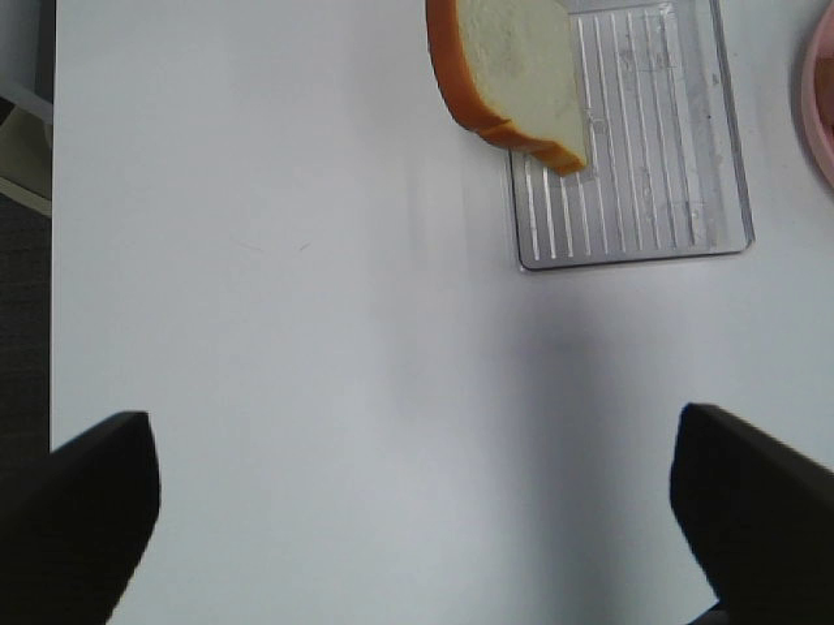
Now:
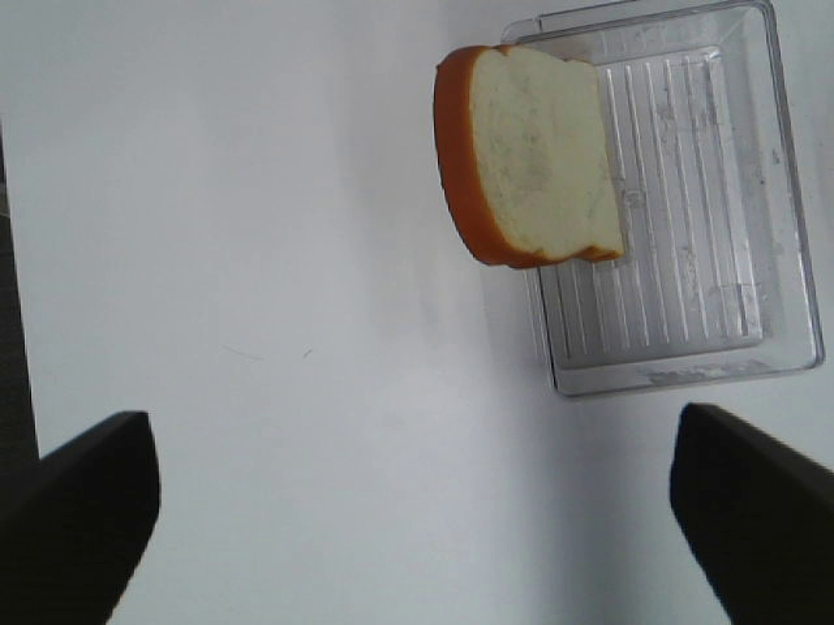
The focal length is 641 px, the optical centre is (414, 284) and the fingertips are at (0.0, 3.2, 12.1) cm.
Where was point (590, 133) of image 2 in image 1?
[560, 55]
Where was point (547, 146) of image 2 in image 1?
[521, 45]
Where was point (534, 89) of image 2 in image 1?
out of view
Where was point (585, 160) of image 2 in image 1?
[554, 73]
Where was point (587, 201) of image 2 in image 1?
[555, 105]
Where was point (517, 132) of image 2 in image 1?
[494, 21]
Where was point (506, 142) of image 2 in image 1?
[485, 24]
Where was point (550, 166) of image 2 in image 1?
[523, 61]
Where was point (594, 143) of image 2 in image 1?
[563, 65]
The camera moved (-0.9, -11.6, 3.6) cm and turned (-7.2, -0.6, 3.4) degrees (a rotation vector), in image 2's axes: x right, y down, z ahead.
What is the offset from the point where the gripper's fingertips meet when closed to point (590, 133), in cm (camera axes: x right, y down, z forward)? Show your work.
Same point in image 1: (560, 55)
Lens distortion: small
Corrected for the turn = (560, 55) rotated by (7.2, 0.6, -3.4) degrees = (558, -50)
Shift in y = -50 − 133 = -183 px
Pixels from centre = -50 − 284 = -334 px
Depth = (focal length × move down − pixels from centre × move ahead) ÷ shift = (641 × (-11.6) − (-334) × 3.6) ÷ (-183) = (-7435.6 − (-1202.4)) ÷ (-183) = -6233.2 ÷ (-183) = 34.1 cm
Right of the camera = (x − centre x) × depth ÷ focal length = (590 − 414) × 34.1 ÷ 641 = 9.4 cm
Down from the camera = (y − centre y) × depth ÷ focal length = (133 − 284) × 34.1 ÷ 641 = -8.0 cm
From the fingertips = (right, down, depth) − fingertips = (9.4, -8.0, 34.1) − (0.0, 3.2, 12.1) = (9.4, -11.2, 22.0) cm
If I closed now, would that point be between the fingertips? no
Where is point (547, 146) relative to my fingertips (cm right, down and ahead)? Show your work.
Same point in image 1: (521, 45)
Lens distortion: small
Corrected for the turn = (521, 45) rotated by (7.2, 0.6, -3.4) degrees = (517, -59)
Shift in y = -59 − 146 = -205 px
Pixels from centre = -59 − 284 = -343 px
Depth = (focal length × move down − pixels from centre × move ahead) ÷ shift = (641 × (-11.6) − (-343) × 3.6) ÷ (-205) = (-7435.6 − (-1234.8)) ÷ (-205) = -6200.8 ÷ (-205) = 30.2 cm
Right of the camera = (x − centre x) × depth ÷ focal length = (547 − 414) × 30.2 ÷ 641 = 6.3 cm
Down from the camera = (y − centre y) × depth ÷ focal length = (146 − 284) × 30.2 ÷ 641 = -6.5 cm
From the fingertips = (right, down, depth) − fingertips = (6.3, -6.5, 30.2) − (0.0, 3.2, 12.1) = (6.3, -9.7, 18.1) cm
If I closed now, would that point be between the fingertips? no
